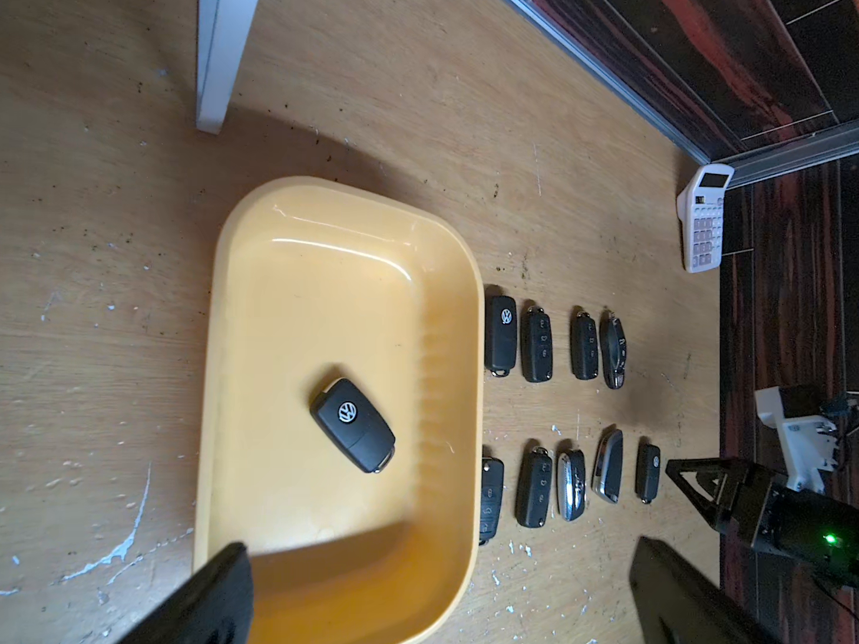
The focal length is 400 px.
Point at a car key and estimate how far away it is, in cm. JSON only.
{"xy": [343, 410], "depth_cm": 26.2}
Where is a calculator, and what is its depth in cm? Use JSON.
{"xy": [700, 200], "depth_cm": 60.5}
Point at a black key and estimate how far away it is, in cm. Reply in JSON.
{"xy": [492, 467], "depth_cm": 34.7}
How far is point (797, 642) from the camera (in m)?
0.604
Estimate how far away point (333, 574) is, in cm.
27.2
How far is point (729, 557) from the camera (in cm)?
67.4
